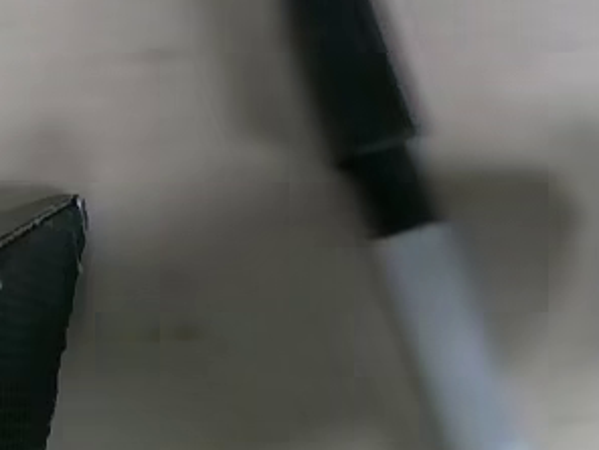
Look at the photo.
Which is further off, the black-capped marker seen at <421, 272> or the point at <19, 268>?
The black-capped marker seen at <421, 272> is further.

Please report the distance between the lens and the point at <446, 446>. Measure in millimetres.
It's roughly 101 mm from the lens.

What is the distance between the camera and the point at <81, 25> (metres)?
Roughly 0.102 m.

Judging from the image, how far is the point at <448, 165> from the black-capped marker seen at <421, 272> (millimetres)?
They're about 14 mm apart.

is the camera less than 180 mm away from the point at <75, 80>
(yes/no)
yes

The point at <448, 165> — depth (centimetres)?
About 10.4 cm.

